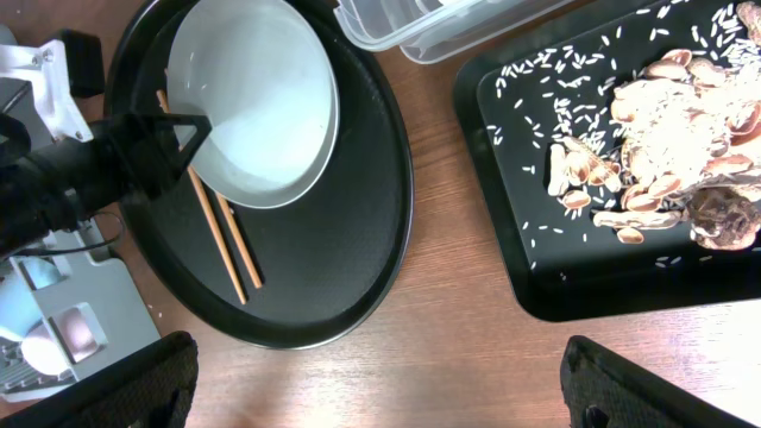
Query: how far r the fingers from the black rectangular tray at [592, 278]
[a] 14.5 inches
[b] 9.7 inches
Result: b
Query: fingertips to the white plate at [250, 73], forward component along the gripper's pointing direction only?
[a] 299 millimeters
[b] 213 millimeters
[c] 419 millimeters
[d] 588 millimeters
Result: a
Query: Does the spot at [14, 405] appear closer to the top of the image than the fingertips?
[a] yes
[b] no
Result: b
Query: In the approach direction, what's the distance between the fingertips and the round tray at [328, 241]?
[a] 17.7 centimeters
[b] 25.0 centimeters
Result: b
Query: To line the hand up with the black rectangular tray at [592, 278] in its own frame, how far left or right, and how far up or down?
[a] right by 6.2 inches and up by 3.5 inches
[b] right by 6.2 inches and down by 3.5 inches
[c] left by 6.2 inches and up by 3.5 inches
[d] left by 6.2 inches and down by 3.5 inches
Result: b
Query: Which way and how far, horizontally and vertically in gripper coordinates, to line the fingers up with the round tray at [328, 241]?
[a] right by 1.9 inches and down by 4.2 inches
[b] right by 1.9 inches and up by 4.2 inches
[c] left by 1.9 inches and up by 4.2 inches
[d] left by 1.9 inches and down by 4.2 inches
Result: d
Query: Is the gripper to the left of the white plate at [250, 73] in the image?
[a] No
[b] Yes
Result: a
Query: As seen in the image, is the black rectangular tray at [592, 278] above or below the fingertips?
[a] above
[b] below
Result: a
